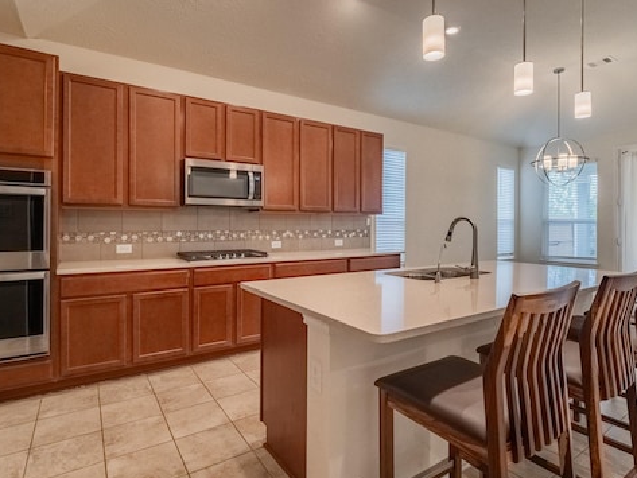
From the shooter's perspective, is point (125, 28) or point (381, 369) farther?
point (125, 28)

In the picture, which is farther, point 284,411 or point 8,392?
point 8,392

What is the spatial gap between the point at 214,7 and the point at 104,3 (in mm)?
782

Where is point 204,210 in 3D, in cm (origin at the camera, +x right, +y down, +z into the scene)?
(-115, -29, 392)

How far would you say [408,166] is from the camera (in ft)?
17.9

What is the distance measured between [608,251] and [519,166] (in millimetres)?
2062

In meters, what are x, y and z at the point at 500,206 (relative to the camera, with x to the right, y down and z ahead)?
(3.23, -0.58, 6.70)

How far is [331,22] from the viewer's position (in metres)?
3.30

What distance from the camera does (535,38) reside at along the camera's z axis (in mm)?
3624

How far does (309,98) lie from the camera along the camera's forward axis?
447 cm

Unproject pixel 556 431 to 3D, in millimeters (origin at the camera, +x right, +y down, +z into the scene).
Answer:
(795, 639, 1276)

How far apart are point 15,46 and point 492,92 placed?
4.91 m

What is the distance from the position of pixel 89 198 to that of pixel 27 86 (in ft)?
2.79

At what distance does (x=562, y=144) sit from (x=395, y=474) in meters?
5.98

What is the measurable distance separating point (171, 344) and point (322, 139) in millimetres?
2549

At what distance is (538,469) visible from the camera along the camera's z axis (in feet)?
6.44

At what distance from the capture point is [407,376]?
1465 mm

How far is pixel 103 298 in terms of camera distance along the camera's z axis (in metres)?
2.92

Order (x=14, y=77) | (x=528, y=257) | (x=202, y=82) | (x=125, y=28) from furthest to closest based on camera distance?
(x=528, y=257) → (x=202, y=82) → (x=125, y=28) → (x=14, y=77)

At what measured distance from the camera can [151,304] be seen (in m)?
3.10

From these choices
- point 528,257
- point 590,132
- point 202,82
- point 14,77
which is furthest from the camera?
point 528,257

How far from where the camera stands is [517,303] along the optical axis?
106cm
